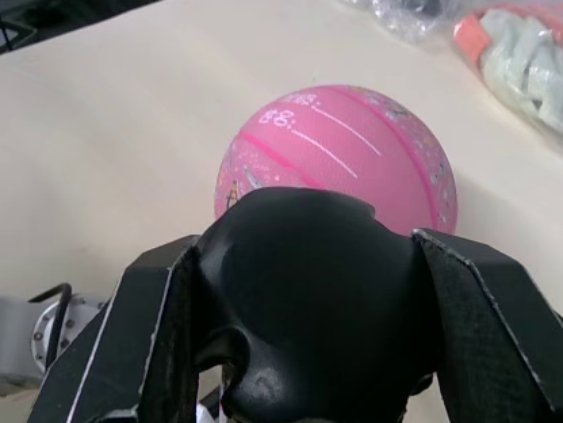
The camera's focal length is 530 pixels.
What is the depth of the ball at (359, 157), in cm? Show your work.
Real size ~ 15.7 cm
Edges: (230, 146), (450, 166)
Apparent size = sqrt((450 - 230)**2 + (166 - 146)**2) = 221 px
Distance = focal length * real size / apparent size = 530 * 15.7 / 221 = 37.7 cm
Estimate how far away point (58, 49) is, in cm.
77.1
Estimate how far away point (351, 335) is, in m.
0.08
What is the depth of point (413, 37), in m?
0.71
